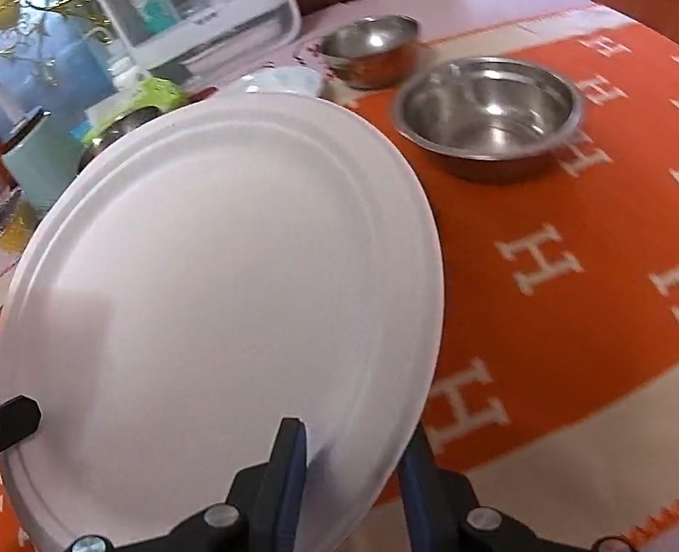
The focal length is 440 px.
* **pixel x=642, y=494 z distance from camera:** 16.5 centimetres.
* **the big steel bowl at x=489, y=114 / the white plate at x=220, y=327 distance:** 31.1 centimetres.
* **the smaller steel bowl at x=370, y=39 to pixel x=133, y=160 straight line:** 35.4 centimetres.
